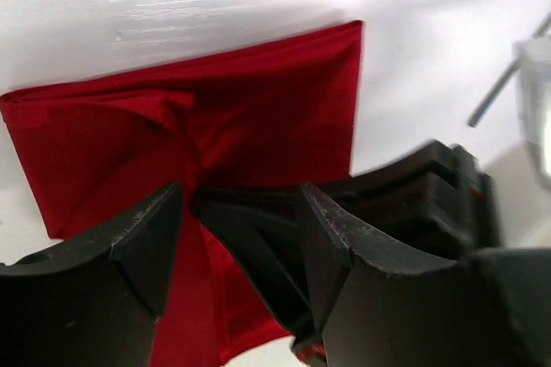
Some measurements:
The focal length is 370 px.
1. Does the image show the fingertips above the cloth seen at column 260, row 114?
no
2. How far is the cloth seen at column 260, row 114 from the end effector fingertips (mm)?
~58 mm
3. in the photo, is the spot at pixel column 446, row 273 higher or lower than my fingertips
lower
